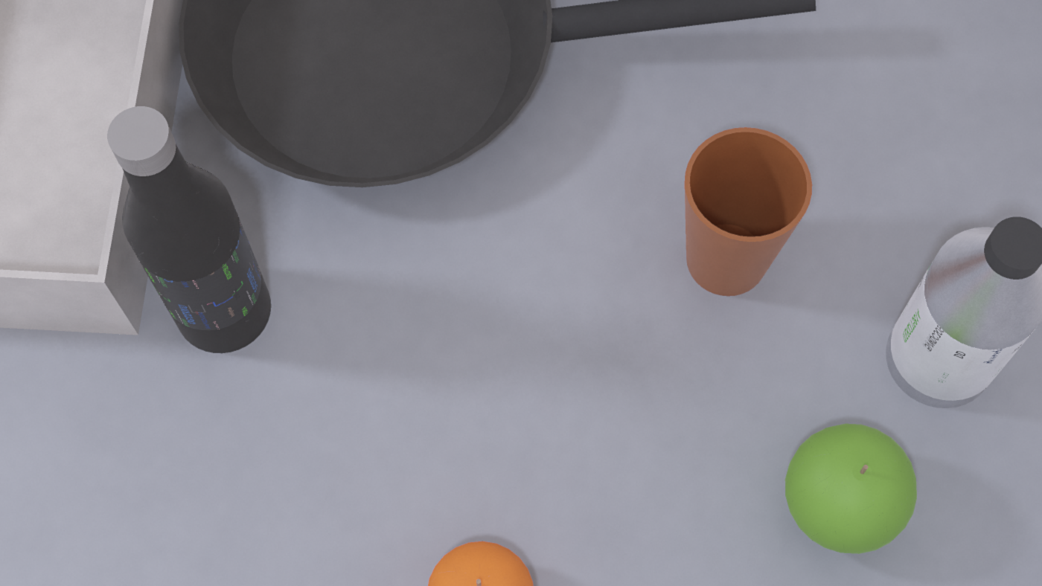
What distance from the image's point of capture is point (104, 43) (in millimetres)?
1052

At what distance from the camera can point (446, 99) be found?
1.034 m

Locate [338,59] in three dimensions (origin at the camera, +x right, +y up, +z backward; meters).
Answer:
(-0.122, 0.155, -1.045)

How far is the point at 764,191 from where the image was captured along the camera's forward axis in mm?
951

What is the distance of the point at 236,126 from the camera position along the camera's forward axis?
1002 millimetres

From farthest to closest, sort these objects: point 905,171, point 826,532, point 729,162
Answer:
point 905,171, point 729,162, point 826,532

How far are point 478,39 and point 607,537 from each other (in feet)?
1.139

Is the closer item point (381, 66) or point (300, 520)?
point (300, 520)

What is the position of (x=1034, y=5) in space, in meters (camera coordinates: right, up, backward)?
(0.348, 0.195, -1.063)

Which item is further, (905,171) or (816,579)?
(905,171)

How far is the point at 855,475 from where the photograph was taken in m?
0.869

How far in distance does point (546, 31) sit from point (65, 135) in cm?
32.1

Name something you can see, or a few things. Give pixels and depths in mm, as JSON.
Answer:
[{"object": "bottle", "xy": [969, 314], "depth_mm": 841}]

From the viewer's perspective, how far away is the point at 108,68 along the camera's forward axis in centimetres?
104.5

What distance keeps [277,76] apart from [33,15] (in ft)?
0.572

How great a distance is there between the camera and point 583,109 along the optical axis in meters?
1.035

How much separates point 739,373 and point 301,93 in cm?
34.0

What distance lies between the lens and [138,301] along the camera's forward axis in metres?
0.971
